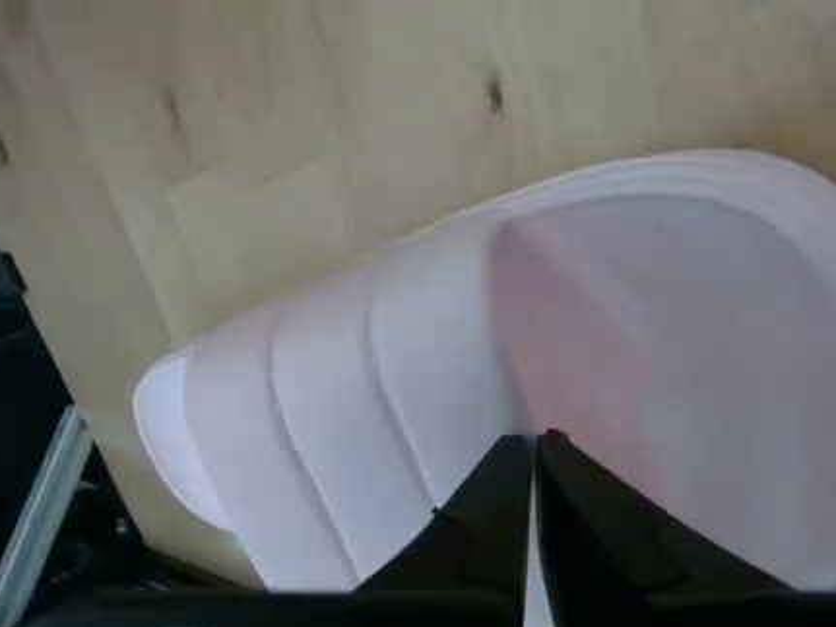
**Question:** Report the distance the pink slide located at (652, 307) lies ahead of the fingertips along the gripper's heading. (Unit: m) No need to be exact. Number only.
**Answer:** 0.02

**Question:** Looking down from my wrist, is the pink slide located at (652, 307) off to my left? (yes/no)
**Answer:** no

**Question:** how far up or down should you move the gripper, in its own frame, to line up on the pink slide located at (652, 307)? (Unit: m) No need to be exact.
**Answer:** 0.02 up

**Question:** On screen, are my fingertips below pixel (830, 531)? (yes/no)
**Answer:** no

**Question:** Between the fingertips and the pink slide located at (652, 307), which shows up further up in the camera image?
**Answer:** the pink slide located at (652, 307)

